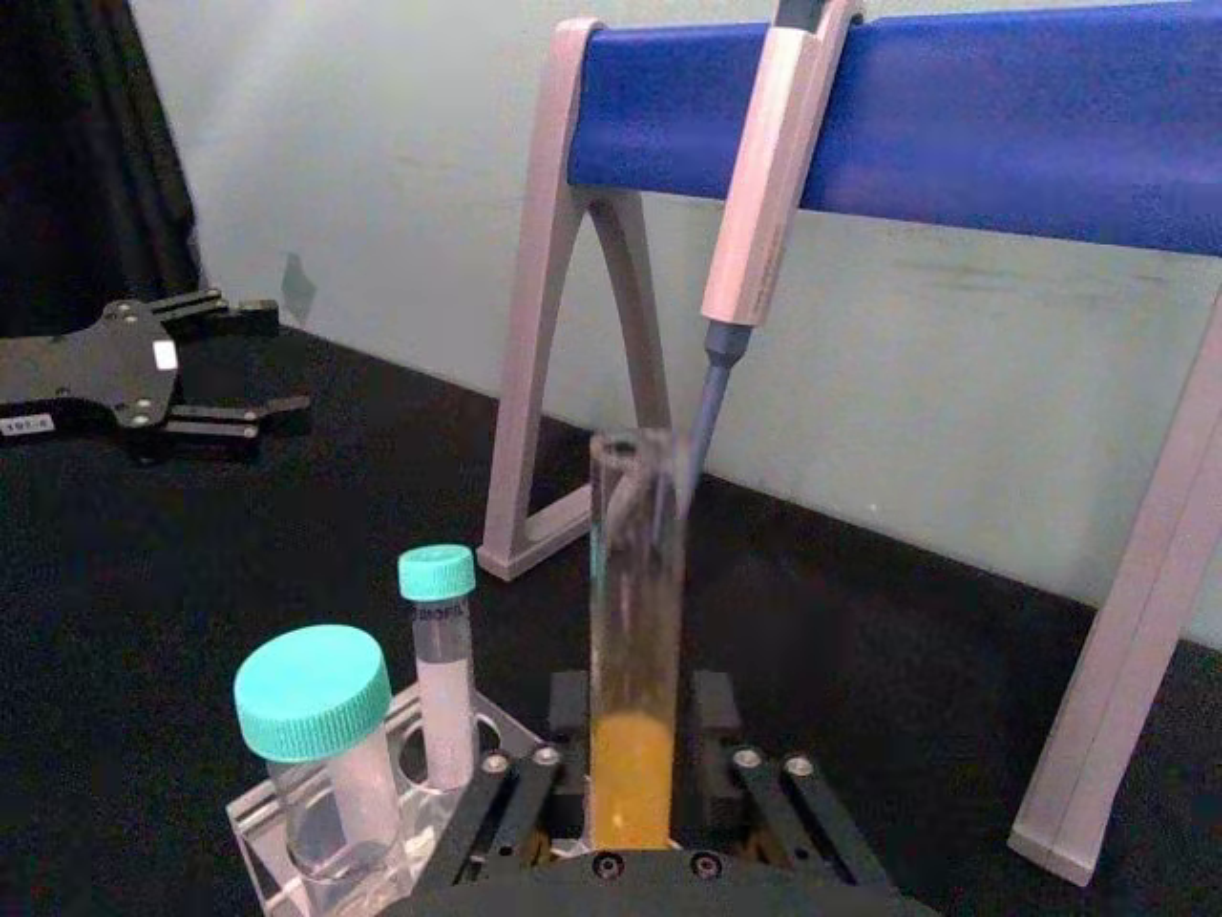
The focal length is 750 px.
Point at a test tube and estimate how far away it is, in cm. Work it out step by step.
Pixel: (440, 572)
Edges: (436, 545), (439, 789)
Span in pixels = √((439 − 436)² + (789 − 545)²) = 244 px
Real span ≈ 7.3 cm
Distance from the camera = focal length × real span ÷ span in pixels = 750 × 7.3 ÷ 244 = 22.4 cm
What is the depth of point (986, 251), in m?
0.37
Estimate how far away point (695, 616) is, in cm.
38.7
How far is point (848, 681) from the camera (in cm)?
34.4
